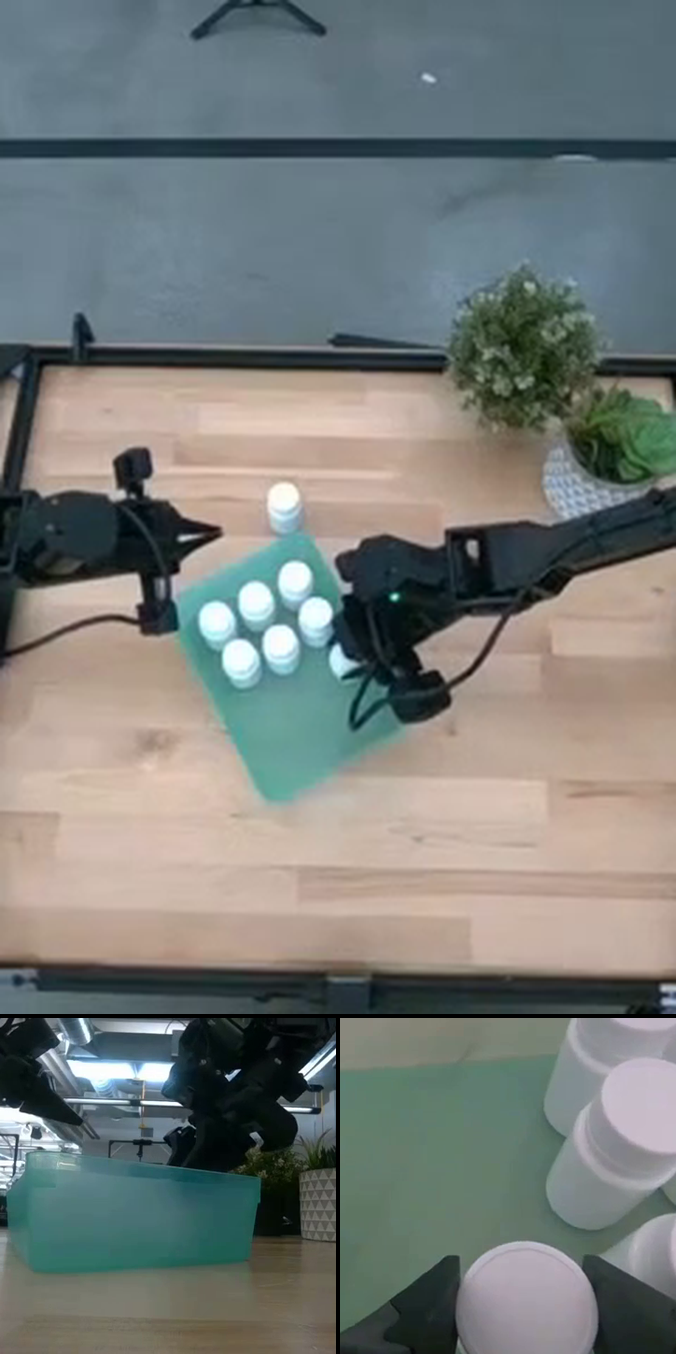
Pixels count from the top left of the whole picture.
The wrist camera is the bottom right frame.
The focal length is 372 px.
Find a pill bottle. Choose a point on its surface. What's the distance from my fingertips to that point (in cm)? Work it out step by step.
Where the fingertips would meet: at (516, 1286), depth ≈ 10.9 cm
Pill bottle: at (526, 1315), depth ≈ 9.2 cm
Forward = object depth - fingertip depth = 9.2 - 10.9 = -1.7 cm
Right of the fingertips ≈ 0.1 cm
Down from the fingertips ≈ 0.5 cm
Distance = √(forward² + right² + down²) = √((-1.7)² + 0.1² + 0.5²) = 1.8 cm
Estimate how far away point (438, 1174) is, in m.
0.181
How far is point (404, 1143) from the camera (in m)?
0.185
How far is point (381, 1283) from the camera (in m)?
0.162
